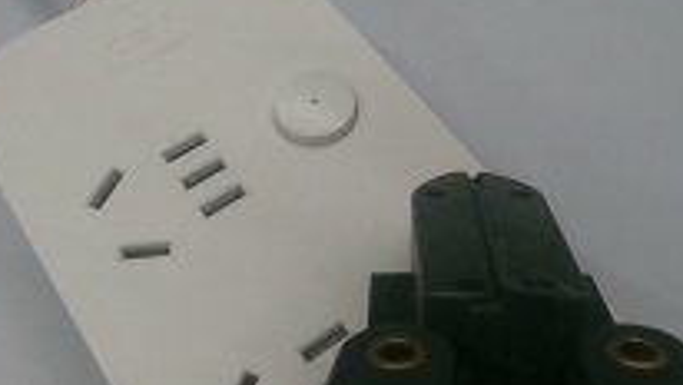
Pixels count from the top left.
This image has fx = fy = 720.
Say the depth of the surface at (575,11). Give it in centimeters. about 17.6 cm
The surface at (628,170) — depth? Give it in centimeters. about 15.5 cm
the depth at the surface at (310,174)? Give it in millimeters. about 119 mm
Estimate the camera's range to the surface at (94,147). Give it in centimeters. about 12.2 cm
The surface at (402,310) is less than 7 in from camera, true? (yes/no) yes
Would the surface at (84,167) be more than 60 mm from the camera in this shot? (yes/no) yes
